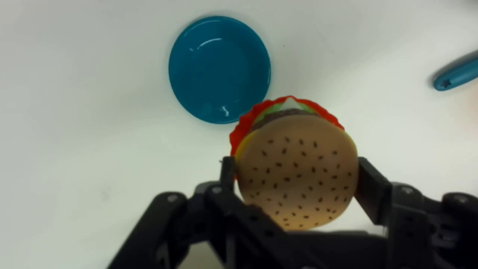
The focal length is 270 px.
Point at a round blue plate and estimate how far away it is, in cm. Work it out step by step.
Position in the image: (220, 71)
Endpoints: (178, 101), (258, 36)
Apparent span = √((258 − 178)² + (101 − 36)²) = 103 px
True span ≈ 9.9 cm
Depth = focal length × true span / apparent span = 270 × 9.9 / 103 = 26.0 cm
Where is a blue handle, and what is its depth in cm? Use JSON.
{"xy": [457, 75], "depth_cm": 23.3}
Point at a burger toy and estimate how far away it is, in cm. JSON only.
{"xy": [295, 179], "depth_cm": 13.7}
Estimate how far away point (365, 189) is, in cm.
14.2
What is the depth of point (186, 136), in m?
0.290
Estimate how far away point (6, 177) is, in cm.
33.5
